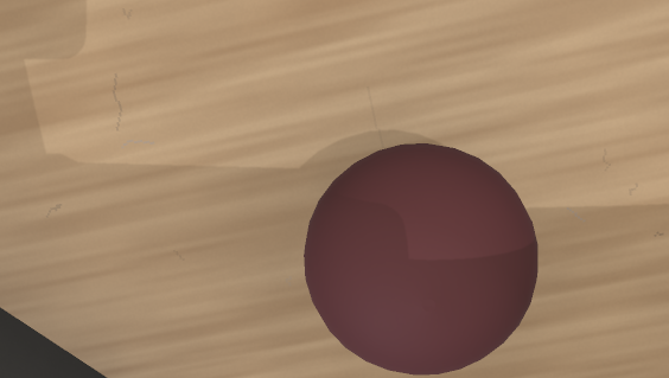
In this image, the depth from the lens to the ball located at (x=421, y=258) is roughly 208 millimetres.
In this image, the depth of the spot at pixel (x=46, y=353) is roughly 269 millimetres.
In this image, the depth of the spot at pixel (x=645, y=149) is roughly 257 millimetres.
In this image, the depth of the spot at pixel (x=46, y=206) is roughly 264 millimetres.
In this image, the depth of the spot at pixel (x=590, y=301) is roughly 270 millimetres.
